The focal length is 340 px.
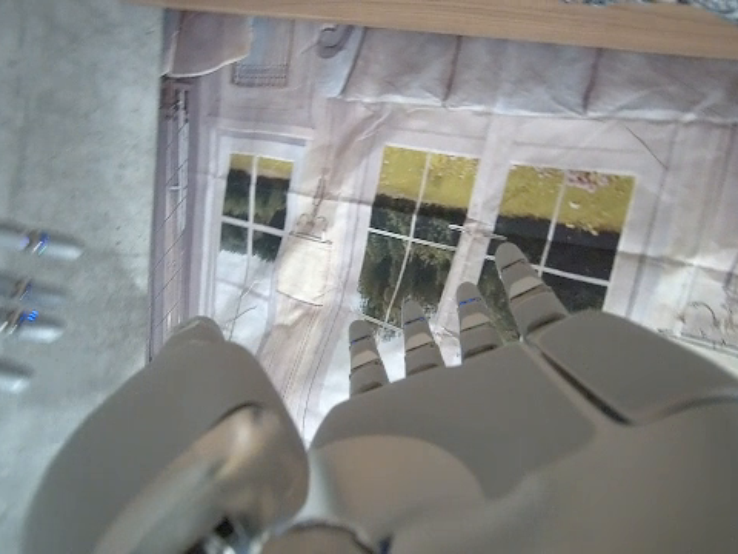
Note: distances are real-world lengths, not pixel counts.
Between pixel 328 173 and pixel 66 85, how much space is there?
0.55 metres

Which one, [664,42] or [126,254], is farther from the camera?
[126,254]

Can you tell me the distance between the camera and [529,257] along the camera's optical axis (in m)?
0.44

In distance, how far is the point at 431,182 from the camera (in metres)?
0.52

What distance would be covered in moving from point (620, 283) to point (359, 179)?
1.286 ft

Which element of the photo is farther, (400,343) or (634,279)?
(400,343)

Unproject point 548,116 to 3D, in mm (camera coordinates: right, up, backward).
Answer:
(239, 196, -453)

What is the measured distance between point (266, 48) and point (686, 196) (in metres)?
0.69

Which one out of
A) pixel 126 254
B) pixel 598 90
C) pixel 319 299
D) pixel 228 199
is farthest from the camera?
pixel 126 254

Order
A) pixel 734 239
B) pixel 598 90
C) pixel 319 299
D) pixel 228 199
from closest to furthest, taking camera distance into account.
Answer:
pixel 734 239 → pixel 598 90 → pixel 319 299 → pixel 228 199

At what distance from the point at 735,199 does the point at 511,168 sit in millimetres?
236

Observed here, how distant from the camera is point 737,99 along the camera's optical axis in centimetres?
37.2

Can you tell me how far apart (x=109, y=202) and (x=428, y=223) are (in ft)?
2.50

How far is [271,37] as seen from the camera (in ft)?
2.15

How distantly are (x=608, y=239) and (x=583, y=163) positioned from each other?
95mm

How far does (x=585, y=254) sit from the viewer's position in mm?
413

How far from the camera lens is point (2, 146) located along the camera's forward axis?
0.64 meters

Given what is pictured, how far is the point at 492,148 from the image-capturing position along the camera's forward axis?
485 mm

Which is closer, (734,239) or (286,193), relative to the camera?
(734,239)

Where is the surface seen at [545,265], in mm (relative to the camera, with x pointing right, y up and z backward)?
(226, 13, -432)

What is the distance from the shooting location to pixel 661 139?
0.40m

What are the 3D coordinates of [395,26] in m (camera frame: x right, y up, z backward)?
(0.042, 0.347, -0.525)

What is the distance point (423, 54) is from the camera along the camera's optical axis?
53.1cm
